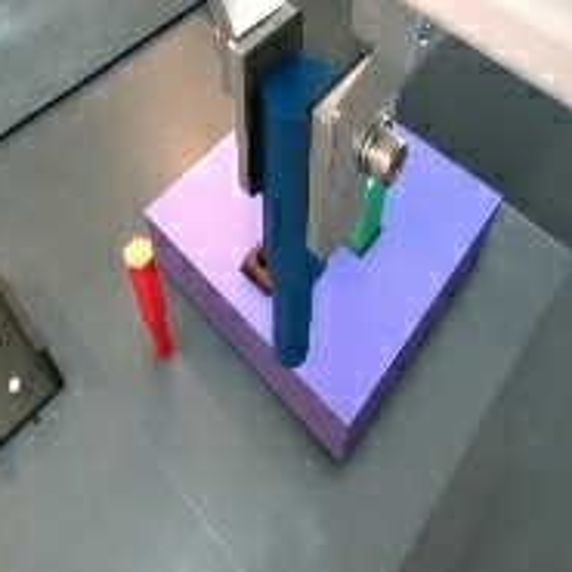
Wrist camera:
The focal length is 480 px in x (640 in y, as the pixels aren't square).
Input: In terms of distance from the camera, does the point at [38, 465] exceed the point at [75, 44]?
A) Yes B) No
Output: B) No
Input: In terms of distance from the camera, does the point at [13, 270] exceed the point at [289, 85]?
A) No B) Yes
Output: B) Yes
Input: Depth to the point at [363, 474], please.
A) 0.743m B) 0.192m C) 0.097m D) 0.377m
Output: D) 0.377m
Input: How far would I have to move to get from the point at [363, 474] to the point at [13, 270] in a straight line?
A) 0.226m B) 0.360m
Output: B) 0.360m
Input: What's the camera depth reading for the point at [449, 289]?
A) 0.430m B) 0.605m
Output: A) 0.430m
